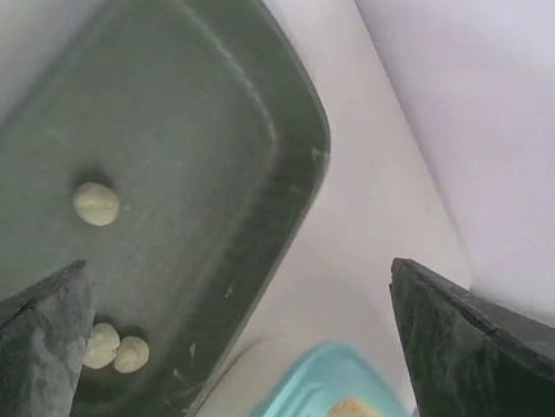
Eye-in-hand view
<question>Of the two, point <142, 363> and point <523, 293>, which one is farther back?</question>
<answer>point <523, 293></answer>
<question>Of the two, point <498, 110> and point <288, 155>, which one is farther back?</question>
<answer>point <498, 110></answer>
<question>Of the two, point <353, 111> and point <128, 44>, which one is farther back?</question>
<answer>point <353, 111></answer>
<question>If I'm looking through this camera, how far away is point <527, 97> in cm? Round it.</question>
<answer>58 centimetres</answer>
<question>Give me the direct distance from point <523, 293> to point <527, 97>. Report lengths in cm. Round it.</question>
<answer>51 centimetres</answer>
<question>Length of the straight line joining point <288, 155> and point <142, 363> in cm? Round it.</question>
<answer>24 centimetres</answer>
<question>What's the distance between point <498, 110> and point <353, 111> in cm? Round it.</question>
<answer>17 centimetres</answer>
